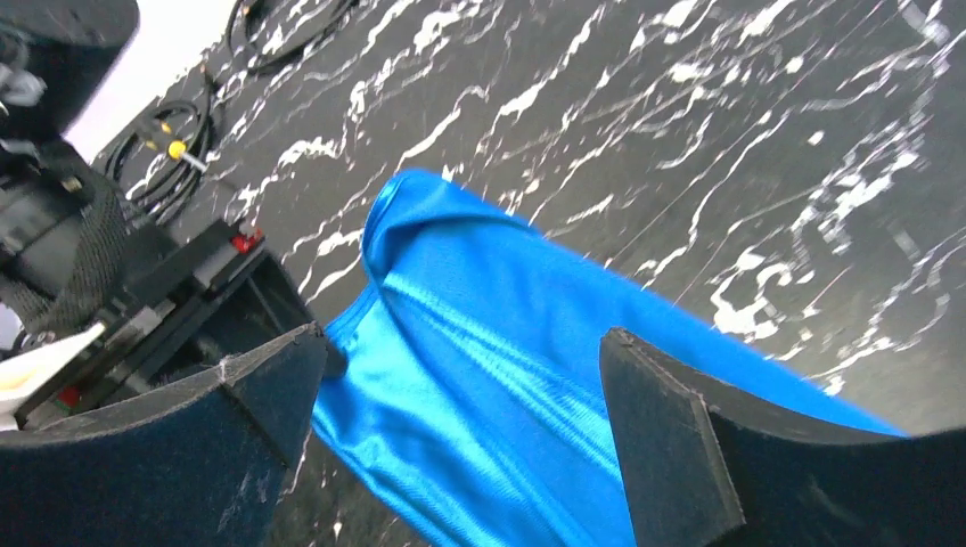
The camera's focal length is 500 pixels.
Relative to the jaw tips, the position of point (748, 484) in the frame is lower.
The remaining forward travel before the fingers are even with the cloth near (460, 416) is 2.5 centimeters.
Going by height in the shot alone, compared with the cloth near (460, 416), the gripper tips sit higher.
